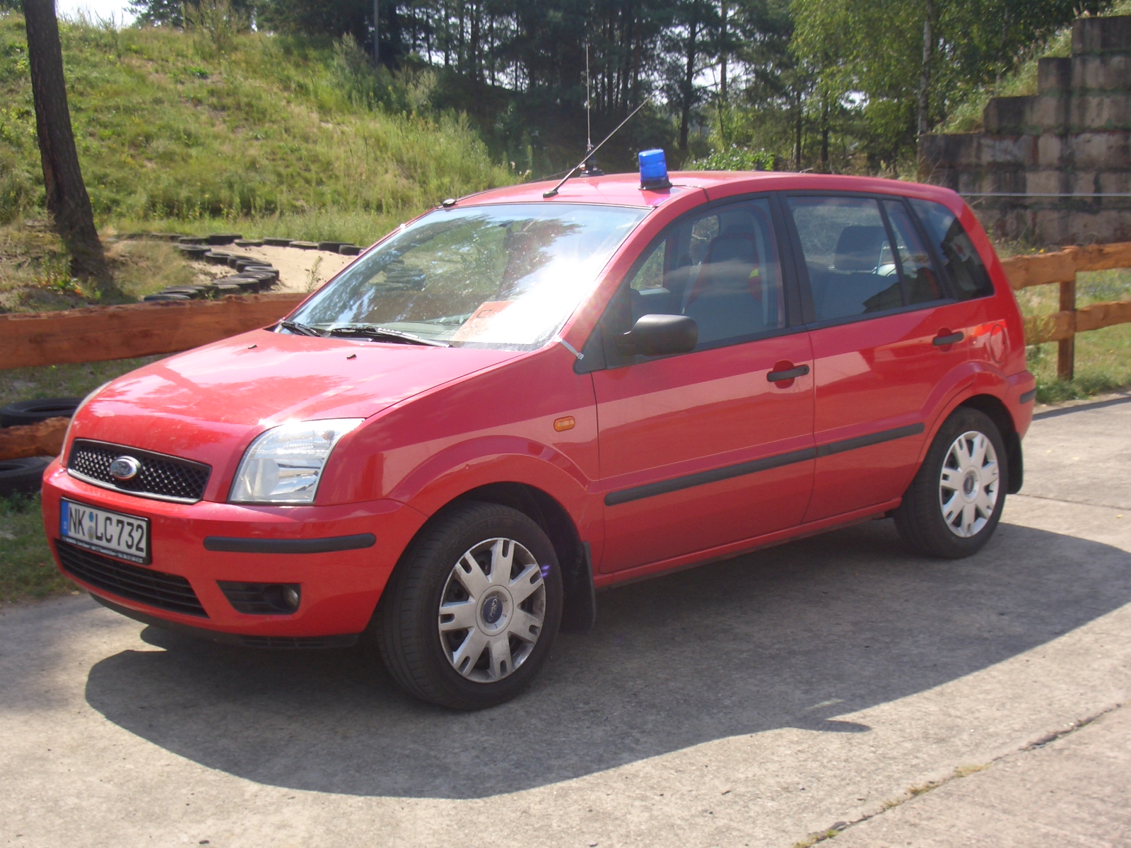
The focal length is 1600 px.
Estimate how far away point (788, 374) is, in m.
5.375
